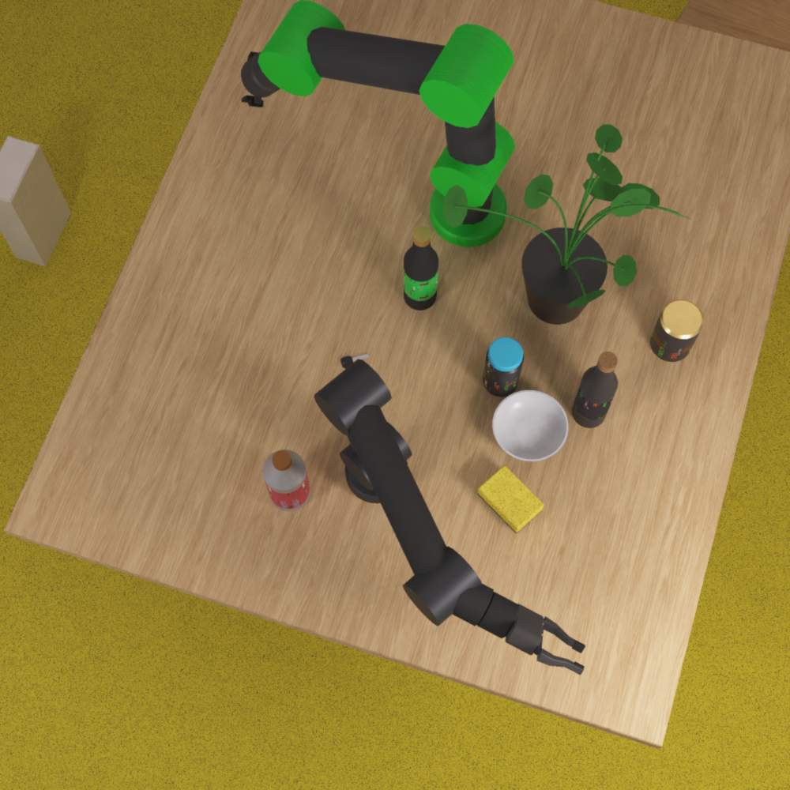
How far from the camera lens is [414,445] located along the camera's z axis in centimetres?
229.6

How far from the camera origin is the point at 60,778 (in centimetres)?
287.7

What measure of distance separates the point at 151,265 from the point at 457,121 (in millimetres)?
667

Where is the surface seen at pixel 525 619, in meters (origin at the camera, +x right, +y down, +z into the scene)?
(0.195, 0.335, 1.977)

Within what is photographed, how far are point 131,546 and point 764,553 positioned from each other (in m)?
1.54

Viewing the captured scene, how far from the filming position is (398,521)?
198.1cm

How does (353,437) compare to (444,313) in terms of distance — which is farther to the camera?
(444,313)

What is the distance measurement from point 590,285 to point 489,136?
0.31 meters

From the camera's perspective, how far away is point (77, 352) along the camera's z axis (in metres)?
3.25

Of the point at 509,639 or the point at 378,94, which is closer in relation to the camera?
the point at 509,639

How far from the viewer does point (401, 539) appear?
198.3 cm

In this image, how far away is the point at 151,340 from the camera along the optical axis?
7.779 ft

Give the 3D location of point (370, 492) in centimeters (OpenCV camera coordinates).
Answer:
(-4.0, 16.4, 222.8)

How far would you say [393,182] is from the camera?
2489 millimetres

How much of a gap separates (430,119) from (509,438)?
662mm

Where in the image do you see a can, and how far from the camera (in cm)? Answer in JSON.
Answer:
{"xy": [676, 330], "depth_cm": 225.4}

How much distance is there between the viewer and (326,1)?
2.64 metres

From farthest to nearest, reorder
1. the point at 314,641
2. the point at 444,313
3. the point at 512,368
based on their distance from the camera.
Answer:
the point at 314,641 > the point at 444,313 > the point at 512,368
